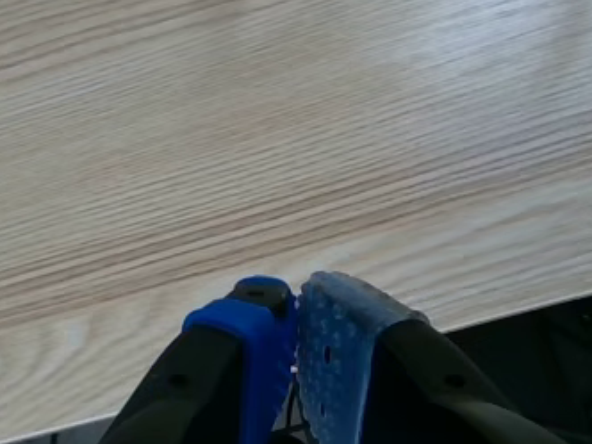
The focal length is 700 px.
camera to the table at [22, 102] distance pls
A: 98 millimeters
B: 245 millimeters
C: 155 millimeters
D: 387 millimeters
B
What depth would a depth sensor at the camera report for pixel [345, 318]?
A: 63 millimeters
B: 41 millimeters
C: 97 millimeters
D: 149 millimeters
C
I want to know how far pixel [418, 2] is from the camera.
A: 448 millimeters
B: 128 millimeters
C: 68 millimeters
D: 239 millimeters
D
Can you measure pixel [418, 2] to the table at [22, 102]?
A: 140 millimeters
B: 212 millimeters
A
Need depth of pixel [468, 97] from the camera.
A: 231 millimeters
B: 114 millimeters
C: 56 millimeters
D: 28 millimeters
A
